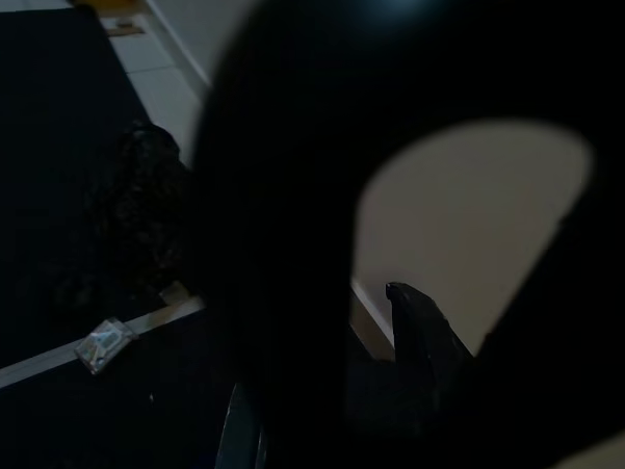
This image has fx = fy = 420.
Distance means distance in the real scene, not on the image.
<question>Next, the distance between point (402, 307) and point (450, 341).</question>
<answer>Roughly 1.6 cm in a straight line.</answer>
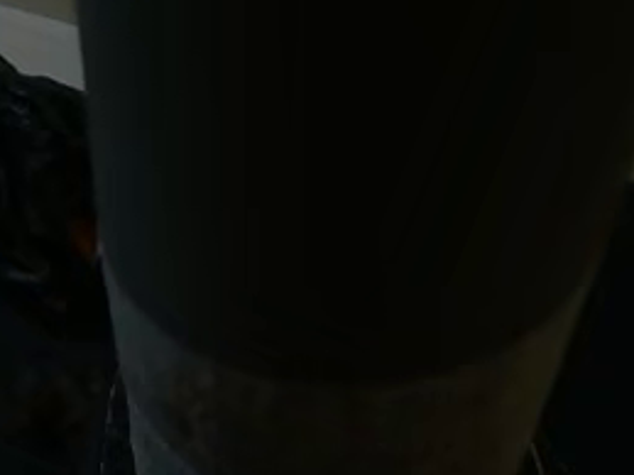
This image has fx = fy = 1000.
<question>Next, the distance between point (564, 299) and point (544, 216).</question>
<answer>Roughly 0.8 cm in a straight line.</answer>
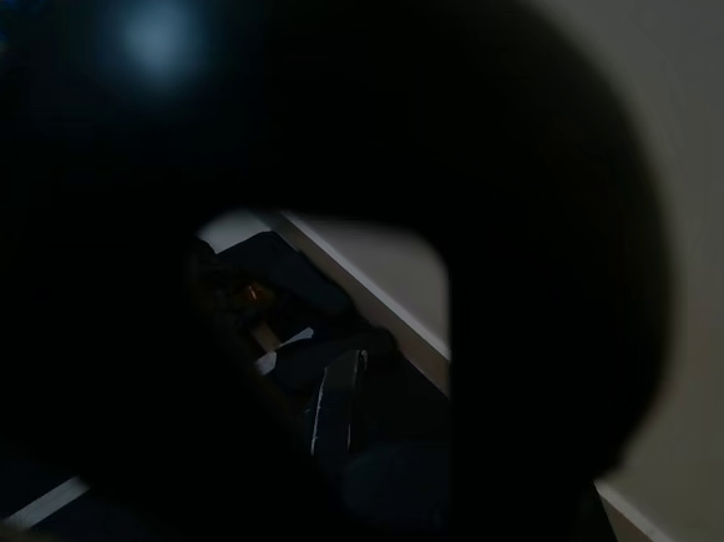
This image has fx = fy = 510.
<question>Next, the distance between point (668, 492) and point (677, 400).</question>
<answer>Roughly 13.6 cm in a straight line.</answer>
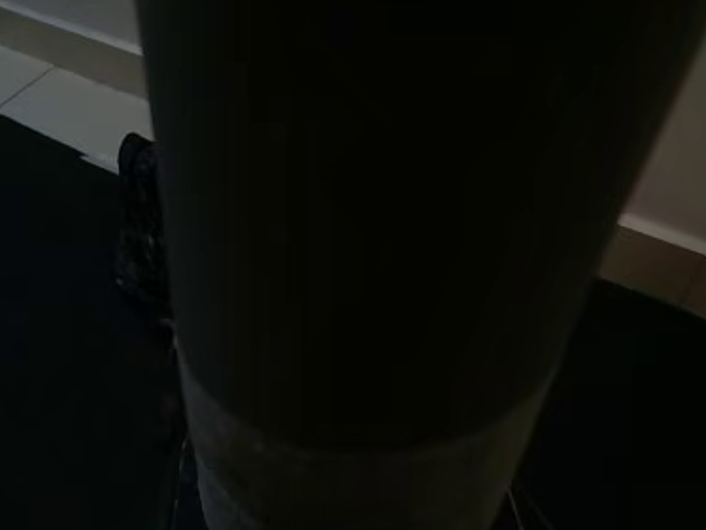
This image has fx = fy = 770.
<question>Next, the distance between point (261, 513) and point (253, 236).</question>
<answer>Roughly 2.3 cm in a straight line.</answer>
